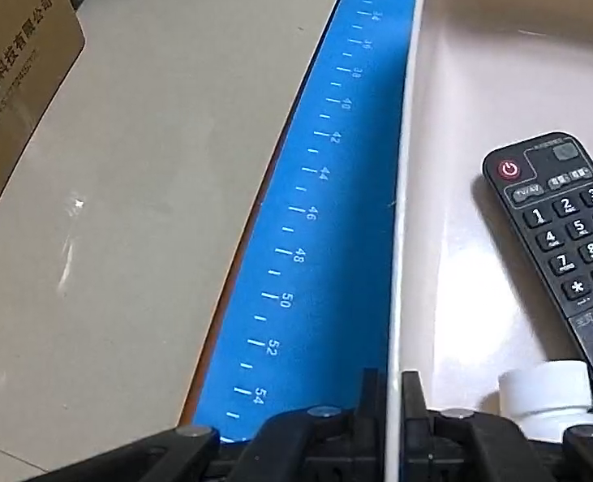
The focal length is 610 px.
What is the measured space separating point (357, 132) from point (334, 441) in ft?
0.604

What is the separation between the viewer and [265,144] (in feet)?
2.697

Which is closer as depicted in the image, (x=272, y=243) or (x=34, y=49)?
(x=272, y=243)

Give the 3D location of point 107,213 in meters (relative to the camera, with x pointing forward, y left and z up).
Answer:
(0.790, 0.257, 0.037)

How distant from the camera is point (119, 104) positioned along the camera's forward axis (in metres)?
0.868

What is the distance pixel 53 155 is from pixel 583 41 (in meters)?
0.753

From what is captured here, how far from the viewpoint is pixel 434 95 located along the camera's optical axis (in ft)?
0.874

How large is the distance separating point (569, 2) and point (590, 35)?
2.3 centimetres

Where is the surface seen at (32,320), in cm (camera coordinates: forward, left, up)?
(73.1, 34.9, -10.2)

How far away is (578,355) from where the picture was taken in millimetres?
212

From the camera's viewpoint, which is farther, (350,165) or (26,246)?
(26,246)

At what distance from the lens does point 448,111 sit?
26.7 centimetres

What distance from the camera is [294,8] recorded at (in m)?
0.934

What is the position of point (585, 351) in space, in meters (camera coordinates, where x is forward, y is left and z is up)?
(0.197, -0.103, -0.041)

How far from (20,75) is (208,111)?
0.940ft

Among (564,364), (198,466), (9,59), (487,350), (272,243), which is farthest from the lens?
(9,59)

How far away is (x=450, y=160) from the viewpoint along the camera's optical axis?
0.256 meters

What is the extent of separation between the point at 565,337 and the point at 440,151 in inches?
3.82

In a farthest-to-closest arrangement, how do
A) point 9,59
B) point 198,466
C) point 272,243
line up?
point 9,59, point 272,243, point 198,466

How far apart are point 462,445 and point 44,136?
0.880 meters

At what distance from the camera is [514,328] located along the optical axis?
8.74 inches

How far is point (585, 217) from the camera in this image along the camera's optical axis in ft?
0.727

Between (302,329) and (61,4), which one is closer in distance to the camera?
(302,329)
